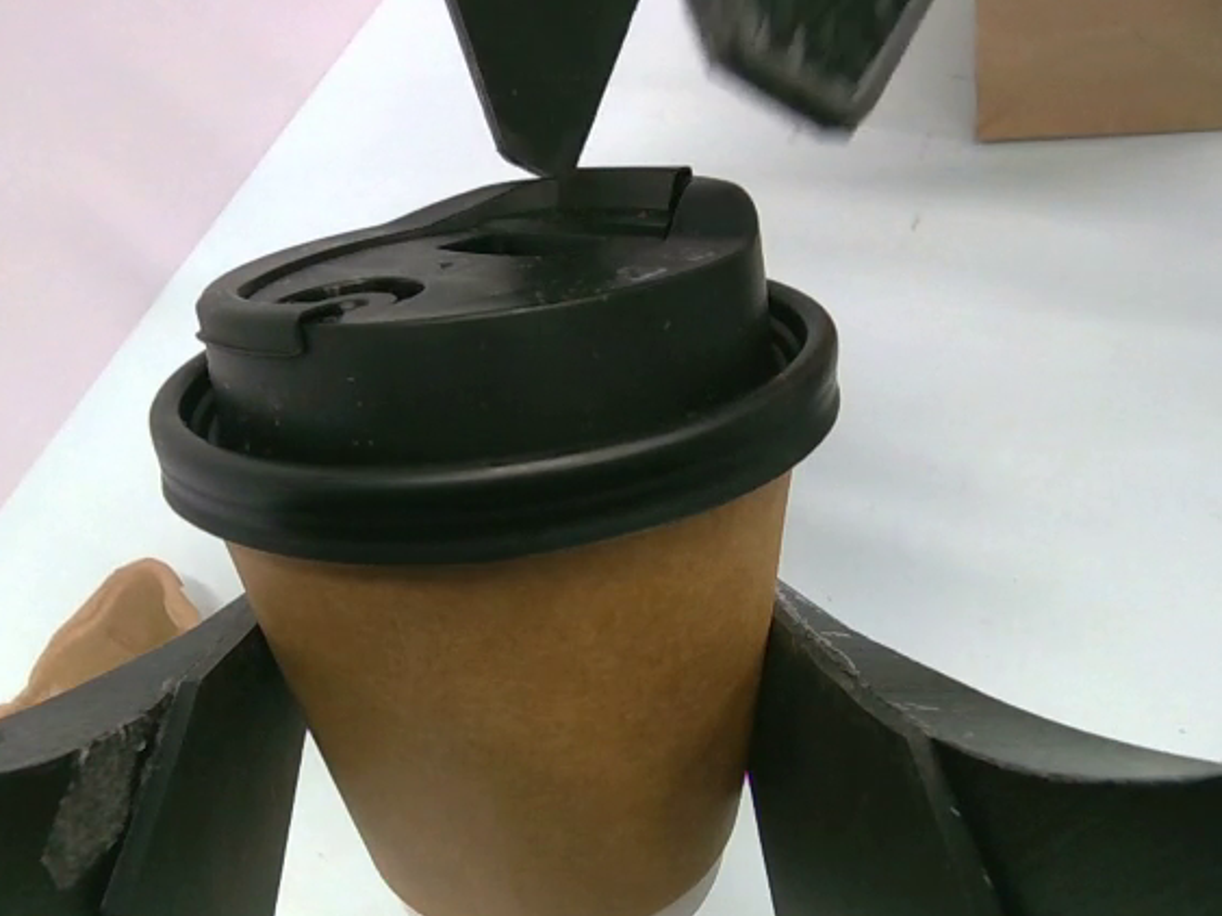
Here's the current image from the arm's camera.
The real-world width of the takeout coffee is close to 7.6 cm.
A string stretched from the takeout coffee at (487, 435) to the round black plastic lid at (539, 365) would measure 0.8 cm.
